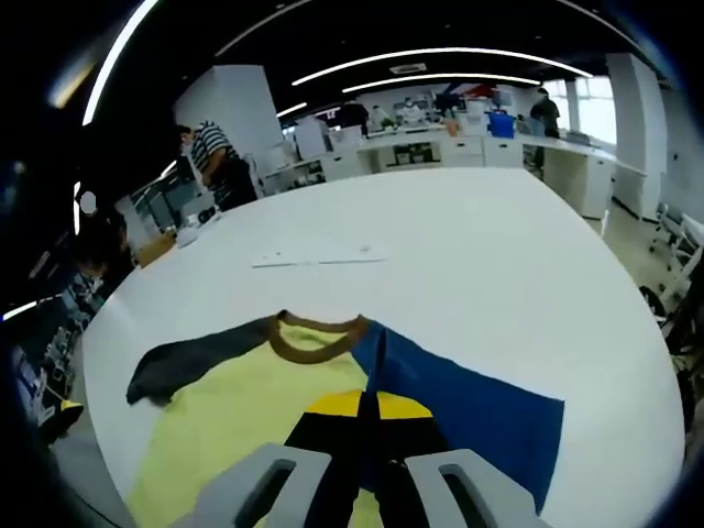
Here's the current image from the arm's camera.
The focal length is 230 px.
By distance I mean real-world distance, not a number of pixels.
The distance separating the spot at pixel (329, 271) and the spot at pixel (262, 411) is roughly 23.6 centimeters.
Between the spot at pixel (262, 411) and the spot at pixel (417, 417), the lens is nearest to the spot at pixel (417, 417).
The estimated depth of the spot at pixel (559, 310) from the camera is 19.9 centimeters.
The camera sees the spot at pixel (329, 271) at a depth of 37.1 centimeters.
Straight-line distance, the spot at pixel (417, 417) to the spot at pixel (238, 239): 70.1 centimeters.
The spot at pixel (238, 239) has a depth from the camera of 62.5 centimeters.
